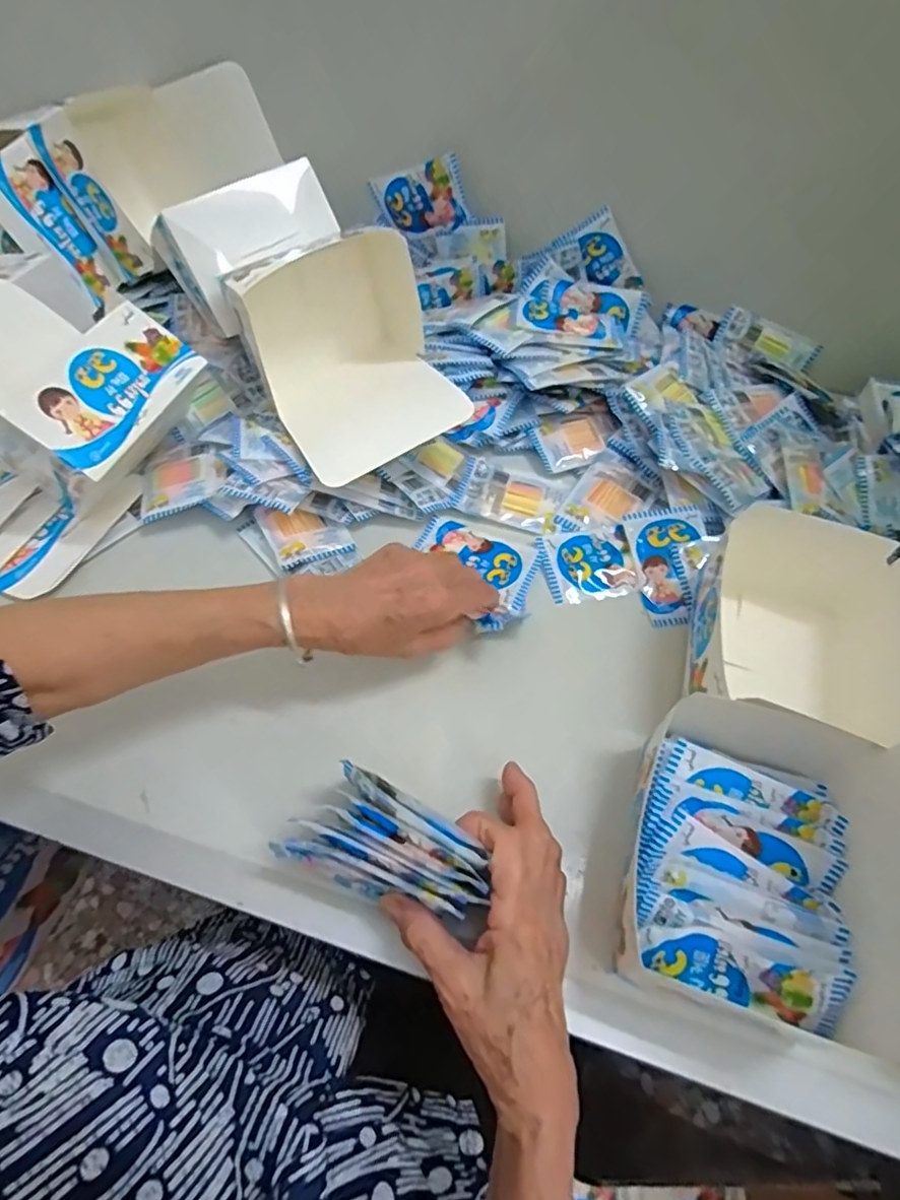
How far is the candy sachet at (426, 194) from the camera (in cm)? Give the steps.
Edge pixels: (381, 212), (462, 182)
Physical size ≈ 8.9 cm
Apparent size = sqrt((462 - 381)^2 + (212 - 182)^2) = 86 px
Focal length ≈ 600 px
Depth = focal length * physical size / apparent size = 600 * 8.9 / 86 = 62.1 cm
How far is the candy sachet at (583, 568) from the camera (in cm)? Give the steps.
Edge pixels: (540, 568), (634, 568)
Physical size ≈ 7.8 cm
Apparent size = 634 - 540 = 94 px
Depth = focal length * physical size / apparent size = 600 * 7.8 / 94 = 49.8 cm
